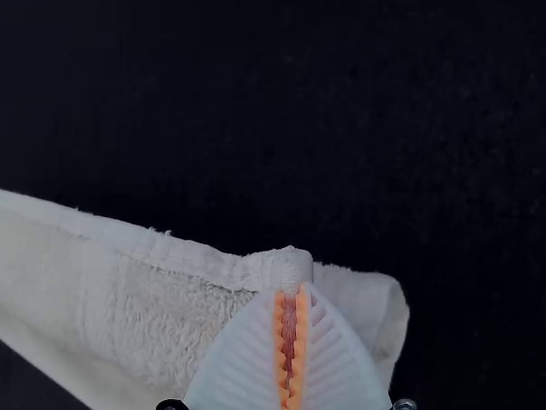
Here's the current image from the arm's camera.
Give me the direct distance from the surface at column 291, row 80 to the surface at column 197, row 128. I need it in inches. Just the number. 2.4
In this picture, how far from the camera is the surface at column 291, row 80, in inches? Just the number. 10.0
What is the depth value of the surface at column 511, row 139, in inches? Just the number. 7.6
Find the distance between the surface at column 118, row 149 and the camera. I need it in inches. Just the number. 12.2
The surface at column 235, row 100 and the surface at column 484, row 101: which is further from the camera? surface at column 235, row 100
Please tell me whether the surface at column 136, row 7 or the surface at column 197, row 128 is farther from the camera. surface at column 136, row 7
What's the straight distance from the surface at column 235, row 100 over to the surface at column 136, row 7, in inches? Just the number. 5.6
